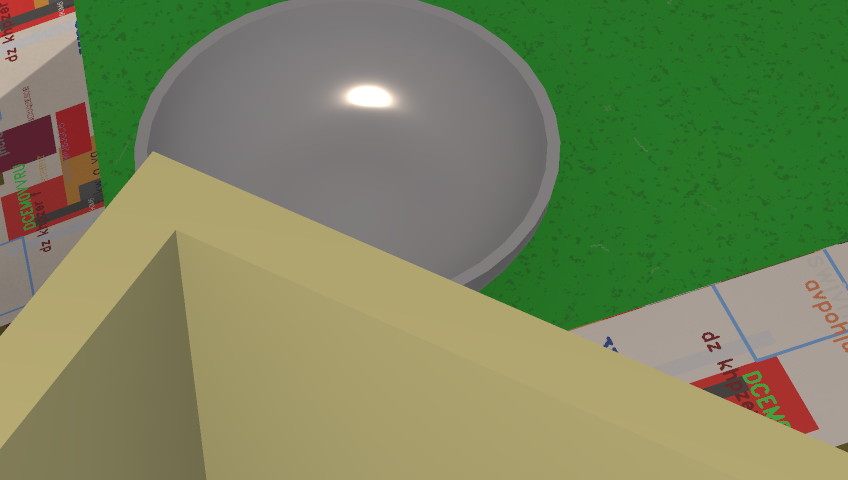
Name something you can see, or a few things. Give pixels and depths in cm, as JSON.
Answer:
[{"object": "bowl", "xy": [369, 127], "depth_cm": 71.5}]

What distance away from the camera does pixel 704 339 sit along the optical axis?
0.66 m

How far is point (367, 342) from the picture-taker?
0.47 m

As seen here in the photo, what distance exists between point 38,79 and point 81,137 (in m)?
0.02

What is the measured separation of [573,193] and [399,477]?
8.57 inches

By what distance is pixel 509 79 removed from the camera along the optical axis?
2.292 feet

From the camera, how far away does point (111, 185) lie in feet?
2.33

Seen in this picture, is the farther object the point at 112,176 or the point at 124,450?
the point at 112,176

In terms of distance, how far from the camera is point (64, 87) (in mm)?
591

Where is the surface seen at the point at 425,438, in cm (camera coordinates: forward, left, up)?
(48.6, 0.0, -3.3)

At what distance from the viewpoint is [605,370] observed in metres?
0.46

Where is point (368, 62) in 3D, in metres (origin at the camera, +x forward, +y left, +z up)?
(0.716, 0.014, 0.044)

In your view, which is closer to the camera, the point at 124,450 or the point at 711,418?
the point at 711,418

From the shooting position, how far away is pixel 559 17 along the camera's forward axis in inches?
29.30

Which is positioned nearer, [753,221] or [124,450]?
[124,450]

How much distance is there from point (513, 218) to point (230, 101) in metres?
0.08

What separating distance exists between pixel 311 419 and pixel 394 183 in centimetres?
20.9

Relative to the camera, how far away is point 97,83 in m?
0.73
